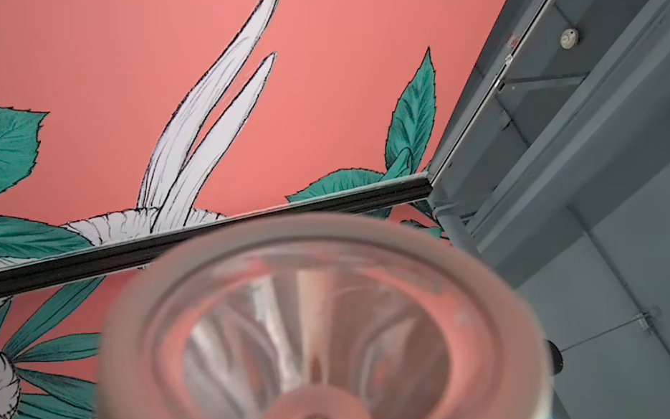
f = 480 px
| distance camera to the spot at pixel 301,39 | 66.0 cm |
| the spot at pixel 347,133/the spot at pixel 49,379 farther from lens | the spot at pixel 347,133 |
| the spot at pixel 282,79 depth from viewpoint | 69.9 cm |
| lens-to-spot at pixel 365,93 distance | 79.7 cm |
